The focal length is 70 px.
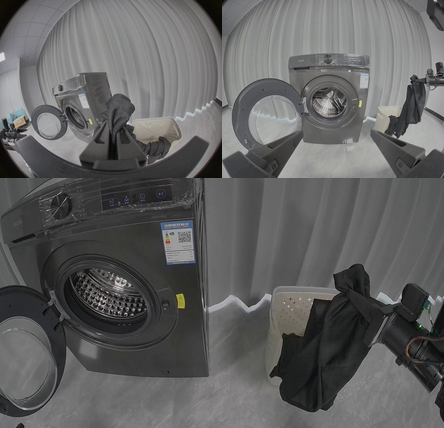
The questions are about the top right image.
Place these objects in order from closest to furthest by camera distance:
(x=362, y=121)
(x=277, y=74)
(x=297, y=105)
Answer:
(x=297, y=105) < (x=362, y=121) < (x=277, y=74)

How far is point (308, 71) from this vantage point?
1.618ft

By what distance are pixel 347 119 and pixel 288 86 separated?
515mm

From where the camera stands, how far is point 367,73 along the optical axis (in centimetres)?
49.9

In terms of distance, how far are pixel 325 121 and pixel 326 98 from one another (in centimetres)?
32.3

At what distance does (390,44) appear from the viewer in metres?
0.819

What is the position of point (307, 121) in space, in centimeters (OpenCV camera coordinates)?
(-22.8, 27.9, 57.7)

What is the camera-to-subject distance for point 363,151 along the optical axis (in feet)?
1.726

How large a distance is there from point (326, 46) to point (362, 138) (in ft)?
4.149

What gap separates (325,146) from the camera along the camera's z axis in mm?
624

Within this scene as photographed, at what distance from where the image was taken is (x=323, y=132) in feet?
1.971

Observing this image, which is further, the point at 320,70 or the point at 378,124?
the point at 378,124

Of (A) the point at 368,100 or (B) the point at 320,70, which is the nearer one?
(B) the point at 320,70

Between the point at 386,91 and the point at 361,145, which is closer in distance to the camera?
the point at 361,145

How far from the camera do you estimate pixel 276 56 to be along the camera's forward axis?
829 mm

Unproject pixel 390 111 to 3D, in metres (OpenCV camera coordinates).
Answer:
(0.762, 0.277, 0.757)

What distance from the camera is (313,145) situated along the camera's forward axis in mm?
627

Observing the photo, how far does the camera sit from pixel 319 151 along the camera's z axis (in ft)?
1.836

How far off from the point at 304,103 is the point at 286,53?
0.786 m

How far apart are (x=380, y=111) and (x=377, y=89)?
17.18 inches

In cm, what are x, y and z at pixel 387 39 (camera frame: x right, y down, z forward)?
(80.4, -76.7, 78.7)

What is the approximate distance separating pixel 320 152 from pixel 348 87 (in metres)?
0.684

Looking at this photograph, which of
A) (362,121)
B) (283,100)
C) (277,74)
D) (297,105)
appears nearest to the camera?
(283,100)
